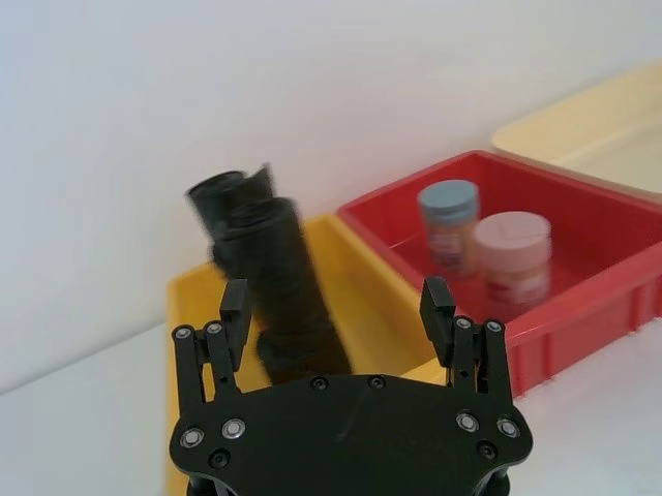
[request] Which of the two, the point at column 595, row 156 or the point at column 536, row 336, is further from the camera?
[reply] the point at column 595, row 156
[request] Say the depth of the point at column 290, row 132. Give it in cm.
[reply] 44.3 cm
[request] Is the point at column 524, row 267 more than 43 cm from where the picture was taken? Write 1 for yes and 0 for no.
[reply] 0
[request] Need the farther of the point at column 471, row 348 and the point at column 618, row 72 from the camera.
[reply] the point at column 618, row 72
